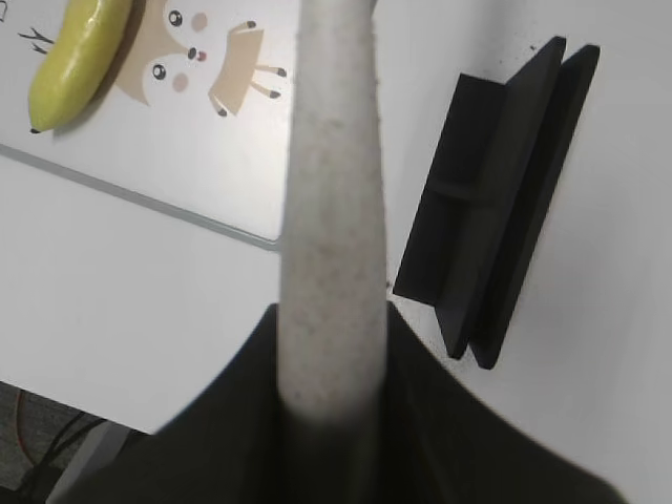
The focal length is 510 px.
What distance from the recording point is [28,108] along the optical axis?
353 mm

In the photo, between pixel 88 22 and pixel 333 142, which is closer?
pixel 333 142

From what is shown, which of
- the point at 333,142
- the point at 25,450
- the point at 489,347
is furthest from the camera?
the point at 25,450

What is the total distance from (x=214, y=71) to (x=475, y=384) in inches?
11.13

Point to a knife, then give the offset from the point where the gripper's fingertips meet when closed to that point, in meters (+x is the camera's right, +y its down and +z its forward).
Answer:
(328,210), offset (0.000, -0.029, -0.039)

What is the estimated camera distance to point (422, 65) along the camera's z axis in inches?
13.65

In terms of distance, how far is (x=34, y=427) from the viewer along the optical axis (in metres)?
1.257

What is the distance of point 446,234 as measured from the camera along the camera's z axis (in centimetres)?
35.1

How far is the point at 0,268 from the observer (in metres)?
0.397

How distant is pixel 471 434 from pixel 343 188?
0.040m

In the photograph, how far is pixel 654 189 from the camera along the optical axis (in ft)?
1.099

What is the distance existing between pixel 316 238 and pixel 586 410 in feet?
1.118

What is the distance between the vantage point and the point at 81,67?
1.123ft

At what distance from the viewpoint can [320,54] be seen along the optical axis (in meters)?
0.084

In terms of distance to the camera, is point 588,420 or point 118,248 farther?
point 118,248

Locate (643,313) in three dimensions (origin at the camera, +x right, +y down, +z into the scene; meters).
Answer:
(0.201, 0.053, 0.342)

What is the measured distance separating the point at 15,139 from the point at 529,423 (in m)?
0.422

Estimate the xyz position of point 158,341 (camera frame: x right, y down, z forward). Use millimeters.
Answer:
(-134, 81, 386)
